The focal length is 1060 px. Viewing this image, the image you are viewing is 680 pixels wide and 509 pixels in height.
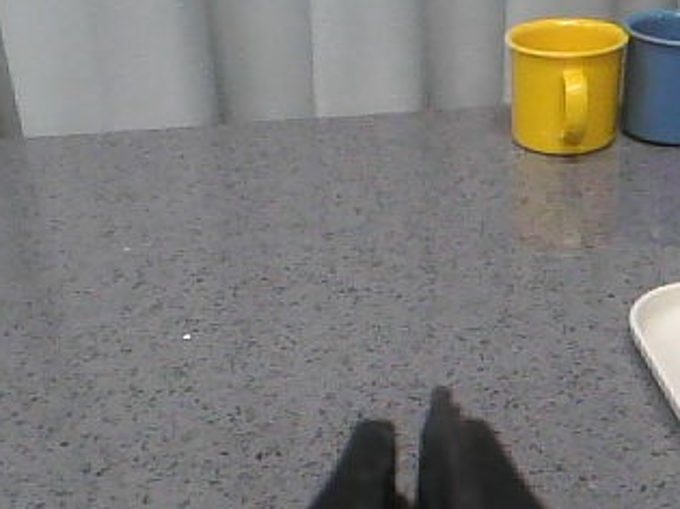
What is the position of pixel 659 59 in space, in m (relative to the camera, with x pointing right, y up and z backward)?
(0.193, 0.118, -0.627)

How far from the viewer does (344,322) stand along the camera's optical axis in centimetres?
49.4

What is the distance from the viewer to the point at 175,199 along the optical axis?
633 mm

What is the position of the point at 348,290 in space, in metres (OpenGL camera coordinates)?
(0.004, -0.018, -0.520)

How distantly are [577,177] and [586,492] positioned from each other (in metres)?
0.285

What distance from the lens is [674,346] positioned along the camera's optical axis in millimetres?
450

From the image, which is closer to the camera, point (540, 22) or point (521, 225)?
point (521, 225)

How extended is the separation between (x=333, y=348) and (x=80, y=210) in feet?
0.726

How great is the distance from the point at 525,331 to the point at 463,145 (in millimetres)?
231

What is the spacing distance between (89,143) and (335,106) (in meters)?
0.167

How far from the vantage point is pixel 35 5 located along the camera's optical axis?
2.295ft

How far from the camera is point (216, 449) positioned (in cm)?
41.5

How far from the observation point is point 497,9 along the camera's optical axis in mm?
725

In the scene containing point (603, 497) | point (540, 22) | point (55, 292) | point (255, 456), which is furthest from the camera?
point (540, 22)

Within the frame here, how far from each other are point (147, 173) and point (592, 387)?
1.125 ft

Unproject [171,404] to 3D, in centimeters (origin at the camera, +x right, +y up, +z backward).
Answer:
(-6.9, -6.2, -44.4)

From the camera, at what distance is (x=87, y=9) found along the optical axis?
70.1 cm

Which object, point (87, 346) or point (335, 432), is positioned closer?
point (335, 432)

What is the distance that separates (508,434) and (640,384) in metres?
0.065

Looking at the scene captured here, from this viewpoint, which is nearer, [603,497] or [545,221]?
[603,497]

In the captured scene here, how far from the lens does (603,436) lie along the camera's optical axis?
40.2 cm

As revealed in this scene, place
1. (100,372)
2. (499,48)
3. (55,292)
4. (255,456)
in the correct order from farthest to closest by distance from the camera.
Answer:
(499,48) → (55,292) → (100,372) → (255,456)

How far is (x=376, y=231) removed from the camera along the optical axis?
0.576m
